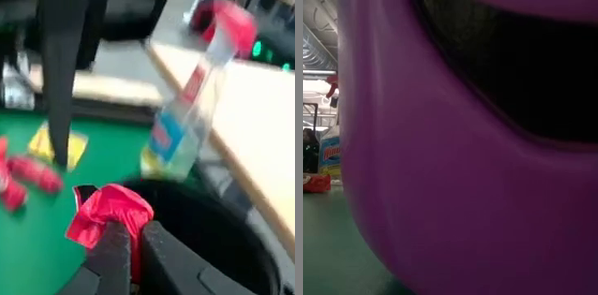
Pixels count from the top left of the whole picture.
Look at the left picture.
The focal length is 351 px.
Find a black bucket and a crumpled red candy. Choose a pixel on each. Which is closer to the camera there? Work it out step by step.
Black bucket: pixel (205, 234), depth ≈ 38.8 cm
Crumpled red candy: pixel (109, 211), depth ≈ 11.2 cm
Comparison: 11.2 < 38.8
Closer to the camera: crumpled red candy
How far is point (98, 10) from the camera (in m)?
0.159
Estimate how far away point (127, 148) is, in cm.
63.0
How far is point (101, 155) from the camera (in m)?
0.593
